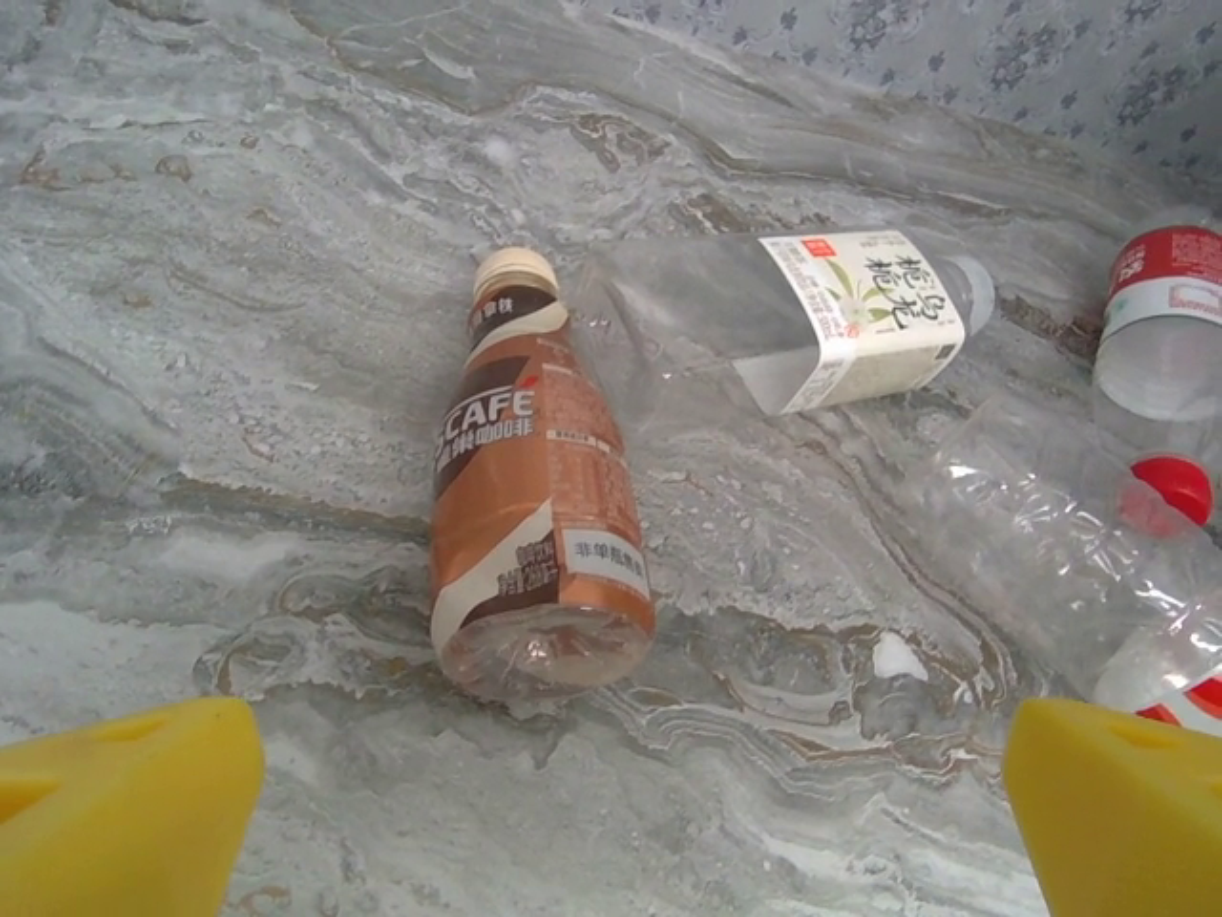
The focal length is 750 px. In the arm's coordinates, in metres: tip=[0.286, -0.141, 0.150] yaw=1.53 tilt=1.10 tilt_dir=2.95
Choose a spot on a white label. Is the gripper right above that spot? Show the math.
White label: at (881, 310)
Going straight down, the gripper lands at: (484, 878)
Offset right in the picture ≈ 0.126 m
Offset up in the picture ≈ 0.196 m
Picture right, in the arm's axes = (cos(yaw), sin(yaw)) = (cos(1.53), sin(1.53)) = (0.041, 0.999)
Picture up, in the arm's axes = (-sin(yaw), cos(yaw)) = (-0.999, 0.041)
Move = offset right × picture right + offset up × picture up = 0.126 × (0.041, 0.999) + 0.196 × (-0.999, 0.041) = (-0.191, 0.134) m
Goal = tip + move = (0.286, -0.141) + (-0.191, 0.134) = (0.095, -0.007) m
Distance to move = √((-0.191)² + 0.134²) = 0.233 m
Lined up (within 0.02 m)? 0.233 ≥ 0.02, so no
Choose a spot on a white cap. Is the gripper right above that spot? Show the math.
White cap: at (506, 262)
Going straight down, the gripper lands at: (484, 878)
Offset right in the picture ≈ -0.020 m (measured parallel to the ground, though from here the point appears right of the landing spot)
Offset up in the picture ≈ 0.196 m
Picture right, in the arm's axes = (cos(yaw), sin(yaw)) = (cos(1.53), sin(1.53)) = (0.041, 0.999)
Picture up, in the arm's axes = (-sin(yaw), cos(yaw)) = (-0.999, 0.041)
Move = offset right × picture right + offset up × picture up = -0.020 × (0.041, 0.999) + 0.196 × (-0.999, 0.041) = (-0.197, -0.012) m
Goal = tip + move = (0.286, -0.141) + (-0.197, -0.012) = (0.089, -0.153) m
Distance to move = √((-0.197)² + (-0.012)²) = 0.197 m
Lined up (within 0.02 m)? 0.197 ≥ 0.02, so no
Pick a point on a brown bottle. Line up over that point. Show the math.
Brown bottle: at (541, 581)
Going straight down, the gripper lands at: (484, 878)
Offset right in the picture ≈ -0.001 m
Offset up in the picture ≈ 0.057 m
Picture right, in the arm's axes = (cos(yaw), sin(yaw)) = (cos(1.53), sin(1.53)) = (0.041, 0.999)
Picture up, in the arm's axes = (-sin(yaw), cos(yaw)) = (-0.999, 0.041)
Move = offset right × picture right + offset up × picture up = -0.001 × (0.041, 0.999) + 0.057 × (-0.999, 0.041) = (-0.057, 0.001) m
Goal = tip + move = (0.286, -0.141) + (-0.057, 0.001) = (0.229, -0.140) m
Distance to move = √((-0.057)² + 0.001²) = 0.057 m
Lined up before moving (within 0.02 m)? 0.057 ≥ 0.02, so no
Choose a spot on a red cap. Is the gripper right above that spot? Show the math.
Red cap: at (1173, 476)
Going straight down, the gripper lands at: (484, 878)
Offset right in the picture ≈ 0.255 m
Offset up in the picture ≈ 0.148 m
Picture right, in the arm's axes = (cos(yaw), sin(yaw)) = (cos(1.53), sin(1.53)) = (0.041, 0.999)
Picture up, in the arm's axes = (-sin(yaw), cos(yaw)) = (-0.999, 0.041)
Move = offset right × picture right + offset up × picture up = 0.255 × (0.041, 0.999) + 0.148 × (-0.999, 0.041) = (-0.137, 0.261) m
Goal = tip + move = (0.286, -0.141) + (-0.137, 0.261) = (0.149, 0.120) m
Distance to move = √((-0.137)² + 0.261²) = 0.295 m
Lined up (within 0.02 m)? 0.295 ≥ 0.02, so no
